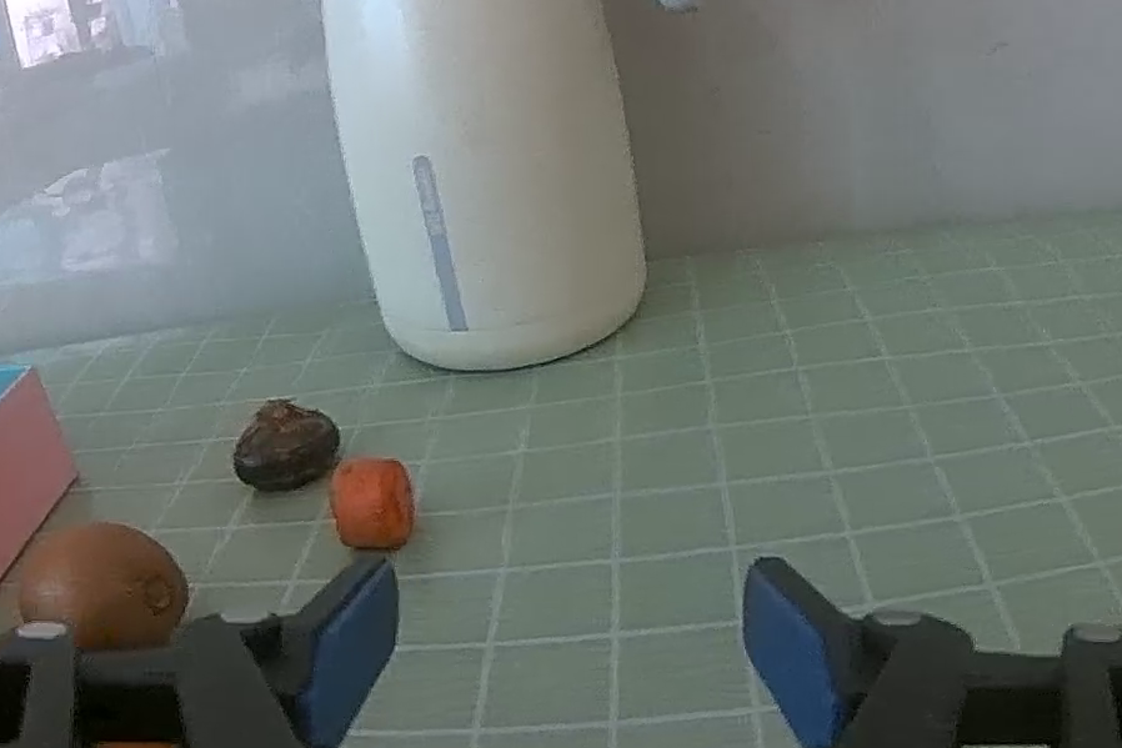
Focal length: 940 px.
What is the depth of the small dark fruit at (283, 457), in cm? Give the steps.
True size ≈ 3.5 cm
Edge pixels: (272, 491), (301, 407)
Apparent size = √((301 - 272)² + (491 - 407)²) = 89 px
Depth = focal length · true size / apparent size = 940 · 3.5 / 89 = 37.0 cm
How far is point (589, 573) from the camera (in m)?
0.289
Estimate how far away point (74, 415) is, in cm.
45.2
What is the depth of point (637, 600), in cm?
27.3
